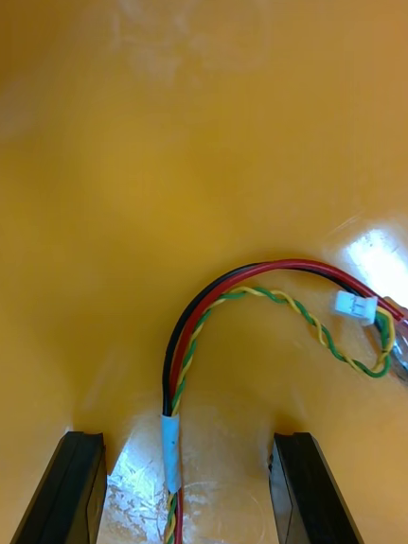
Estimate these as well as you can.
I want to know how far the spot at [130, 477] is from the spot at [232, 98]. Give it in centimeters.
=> 10.3 centimeters
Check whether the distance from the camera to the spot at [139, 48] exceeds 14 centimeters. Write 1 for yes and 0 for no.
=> 0
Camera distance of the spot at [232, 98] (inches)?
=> 3.1 inches
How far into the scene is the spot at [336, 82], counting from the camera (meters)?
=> 0.079 meters
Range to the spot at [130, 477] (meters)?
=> 0.106 meters
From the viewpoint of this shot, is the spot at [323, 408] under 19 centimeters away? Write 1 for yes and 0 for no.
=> 1
